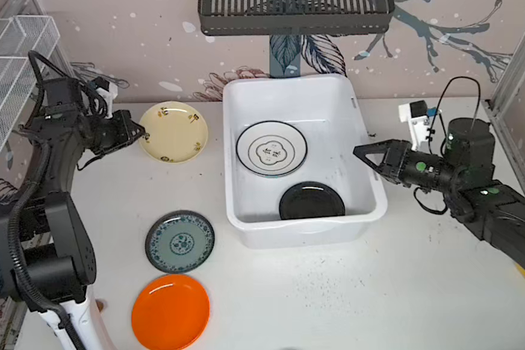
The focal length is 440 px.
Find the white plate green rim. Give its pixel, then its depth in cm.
(267, 149), 111.8 cm
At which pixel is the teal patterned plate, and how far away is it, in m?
(180, 240), 0.970 m
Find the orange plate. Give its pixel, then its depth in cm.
(171, 311), 86.8 cm
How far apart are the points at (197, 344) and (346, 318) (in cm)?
29.3
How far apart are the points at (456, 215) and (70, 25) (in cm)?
96.1
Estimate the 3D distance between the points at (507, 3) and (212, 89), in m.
0.771
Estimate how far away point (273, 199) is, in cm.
102.5
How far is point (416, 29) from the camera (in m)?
1.100
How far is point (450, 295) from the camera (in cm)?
88.9
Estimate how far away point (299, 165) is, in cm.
107.2
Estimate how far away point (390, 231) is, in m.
0.970
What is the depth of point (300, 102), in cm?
112.9
